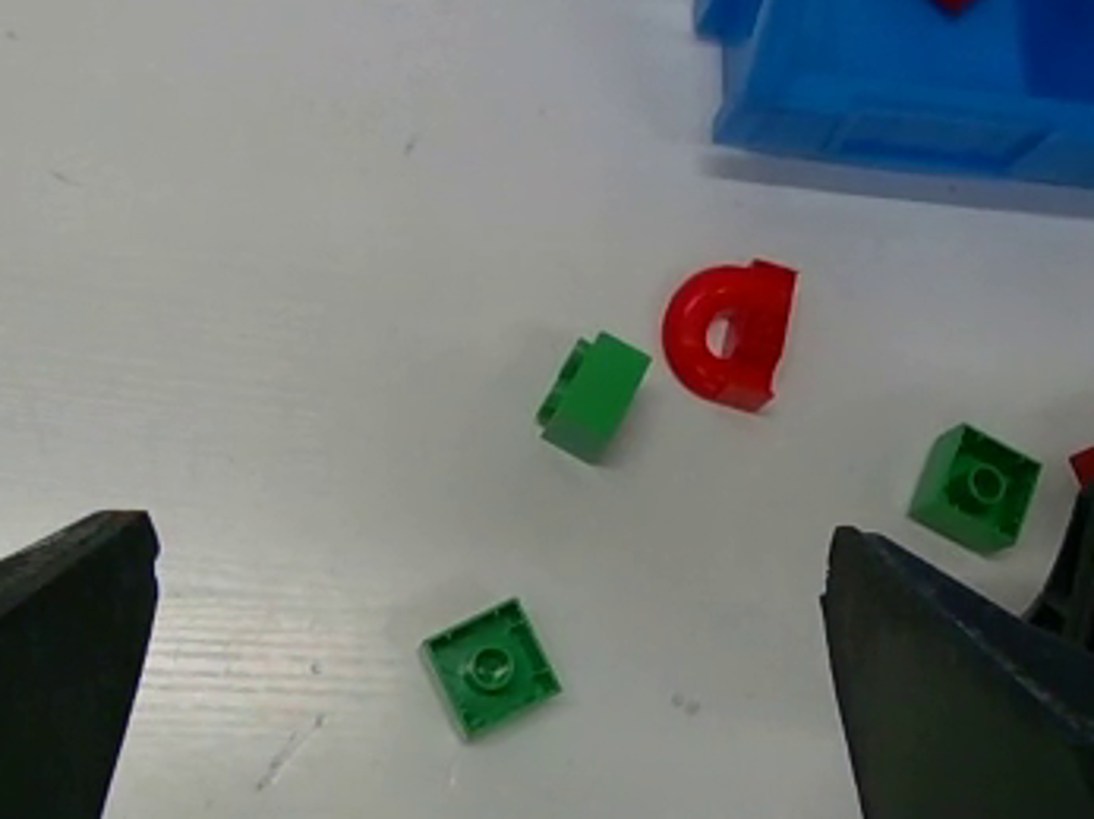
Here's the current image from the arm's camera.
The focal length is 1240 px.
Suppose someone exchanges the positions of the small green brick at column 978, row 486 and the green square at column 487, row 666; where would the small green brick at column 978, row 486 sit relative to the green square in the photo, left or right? Left.
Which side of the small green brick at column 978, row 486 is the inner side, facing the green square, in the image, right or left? Left.
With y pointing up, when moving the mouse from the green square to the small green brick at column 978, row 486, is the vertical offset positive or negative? Positive.
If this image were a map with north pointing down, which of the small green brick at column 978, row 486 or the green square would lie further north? The green square.
